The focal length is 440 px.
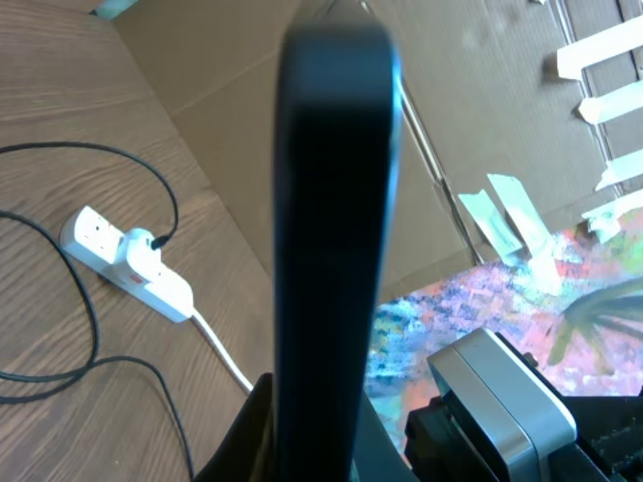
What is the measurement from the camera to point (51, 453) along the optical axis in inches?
13.85

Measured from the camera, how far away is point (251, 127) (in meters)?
0.910

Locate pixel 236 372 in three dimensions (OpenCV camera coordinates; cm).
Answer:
(-13.5, 20.9, 68.1)

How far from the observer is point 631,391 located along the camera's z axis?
3.730 feet

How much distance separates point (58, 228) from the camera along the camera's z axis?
46.9 cm

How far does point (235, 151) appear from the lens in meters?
0.929

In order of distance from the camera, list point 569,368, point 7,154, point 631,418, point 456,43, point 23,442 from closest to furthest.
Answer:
point 631,418 → point 23,442 → point 7,154 → point 456,43 → point 569,368

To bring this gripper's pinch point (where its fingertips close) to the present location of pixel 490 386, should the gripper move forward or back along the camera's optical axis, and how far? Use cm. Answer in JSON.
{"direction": "forward", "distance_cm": 4.0}

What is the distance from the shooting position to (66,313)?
429 millimetres

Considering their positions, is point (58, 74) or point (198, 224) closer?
point (58, 74)

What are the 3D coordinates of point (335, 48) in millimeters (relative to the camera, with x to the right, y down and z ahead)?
(1, -19, 42)

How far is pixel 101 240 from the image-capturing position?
1.607 ft

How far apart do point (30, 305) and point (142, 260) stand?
0.429 ft

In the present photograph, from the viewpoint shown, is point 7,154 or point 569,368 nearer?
point 7,154

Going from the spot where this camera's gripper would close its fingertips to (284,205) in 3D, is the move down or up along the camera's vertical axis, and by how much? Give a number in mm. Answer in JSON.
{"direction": "up", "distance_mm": 37}

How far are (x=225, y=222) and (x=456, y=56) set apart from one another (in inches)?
22.42

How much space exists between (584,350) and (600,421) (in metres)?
1.149

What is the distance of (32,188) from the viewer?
1.504 ft

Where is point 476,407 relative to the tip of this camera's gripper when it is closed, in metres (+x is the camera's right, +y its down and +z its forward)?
(0.053, 0.016, 0.037)

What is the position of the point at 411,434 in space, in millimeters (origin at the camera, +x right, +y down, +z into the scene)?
(41, 89, 203)

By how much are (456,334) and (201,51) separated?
866 mm

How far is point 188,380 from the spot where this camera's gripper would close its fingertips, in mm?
528

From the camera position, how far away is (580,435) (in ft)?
0.402

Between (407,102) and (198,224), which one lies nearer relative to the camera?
(198,224)

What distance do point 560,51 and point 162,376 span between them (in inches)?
35.68

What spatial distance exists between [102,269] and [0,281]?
0.122 meters

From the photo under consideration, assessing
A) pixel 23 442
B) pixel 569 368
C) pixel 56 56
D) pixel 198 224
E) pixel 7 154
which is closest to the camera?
pixel 23 442
